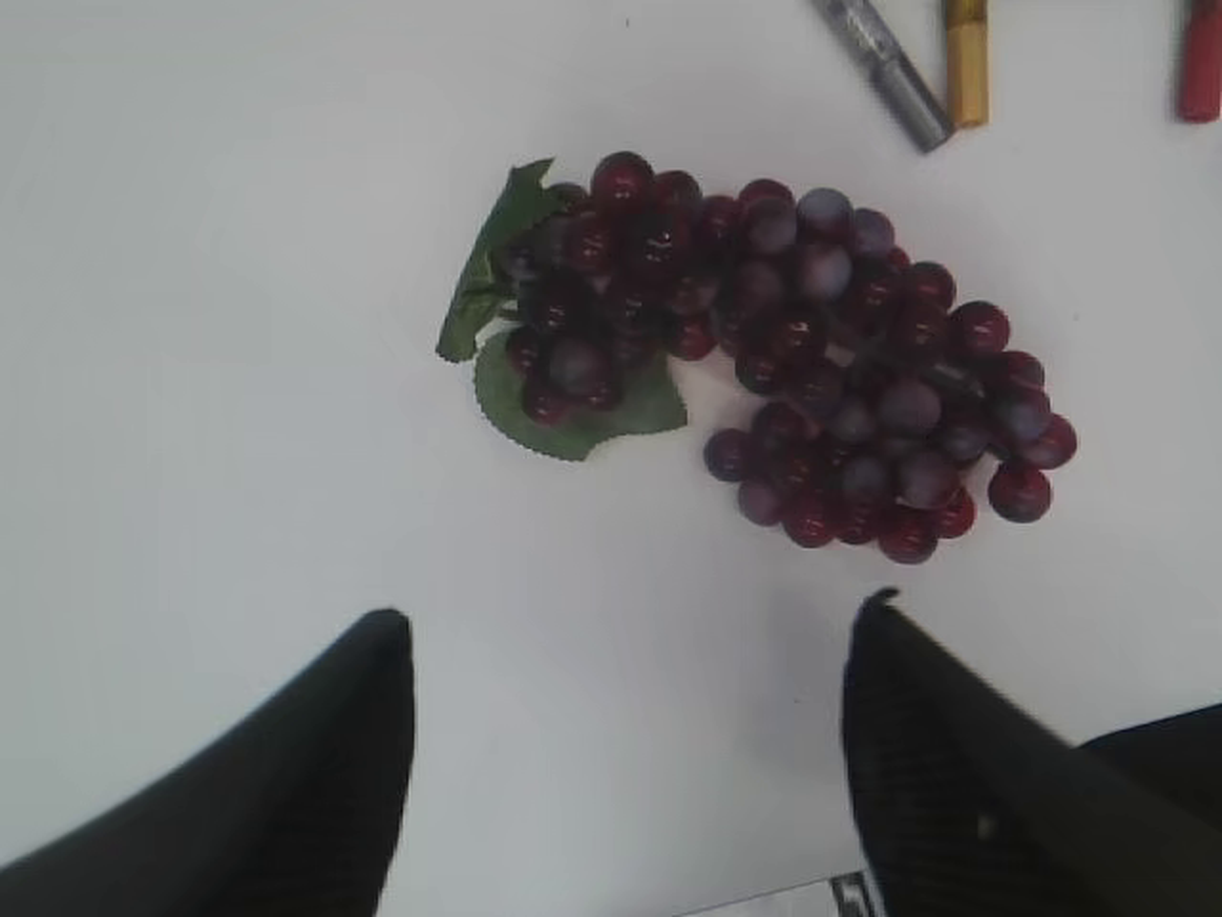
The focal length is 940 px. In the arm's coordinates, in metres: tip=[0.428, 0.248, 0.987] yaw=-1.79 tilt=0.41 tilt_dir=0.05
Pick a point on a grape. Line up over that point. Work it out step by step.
Grape: pixel (1020, 491)
Where the gripper would land: (688, 530)
Offset right in the picture ≈ 0.102 m
Offset up in the picture ≈ 0.017 m
Picture right, in the arm's axes = (cos(yaw), sin(yaw)) = (cos(-1.79), sin(-1.79)) = (-0.217, -0.976)
Picture up, in the arm's axes = (-sin(yaw), cos(yaw)) = (0.976, -0.217)
Move = offset right * picture right + offset up * picture up = 0.102 * (-0.217, -0.976) + 0.017 * (0.976, -0.217) = (-0.006, -0.103) m
Goal = tip + move = (0.428, 0.248) + (-0.006, -0.103) = (0.422, 0.145) m
Length of the move = sqrt((-0.006)^2 + (-0.103)^2) = 0.103 m
Already lined up (within 0.02 m)? 0.103 >= 0.02, so no
